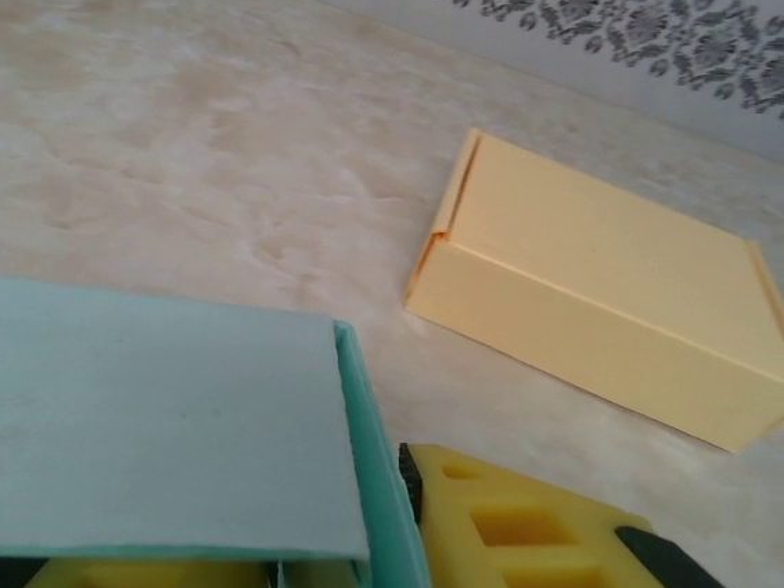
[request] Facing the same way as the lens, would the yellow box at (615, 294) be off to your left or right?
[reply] Right
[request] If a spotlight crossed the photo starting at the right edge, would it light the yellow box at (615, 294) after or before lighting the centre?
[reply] Before
